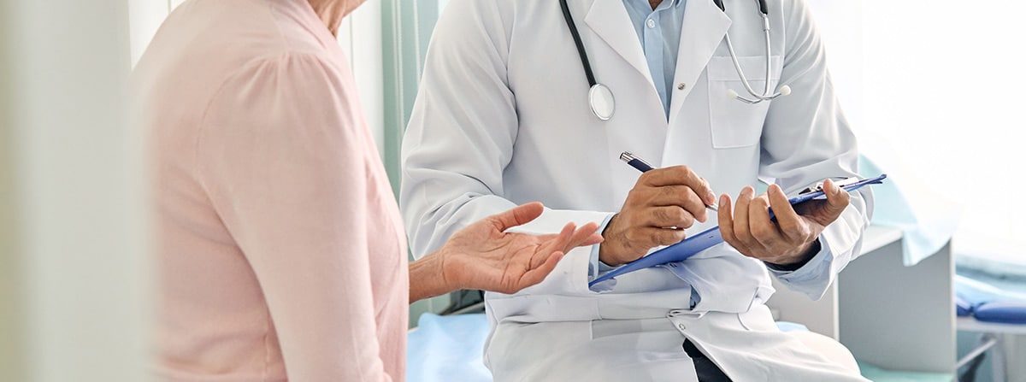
Query: What's the range from the camera to the pen at pixel (647, 168)? Reply in plain English.
Result: Depth: 1.50m.
Query: Need the farther of point (100, 96) and point (437, 129) from the camera. Reply in plain English.
Result: Point (437, 129), I'd say.
Query: Depth estimate for the blue clipboard at pixel (711, 238), please. Reply in plain English.
Result: Maybe 1.47m.
Query: Estimate depth: the clipboard clip at pixel (836, 182). Reply in plain English.
Result: Somewhere near 1.52m.
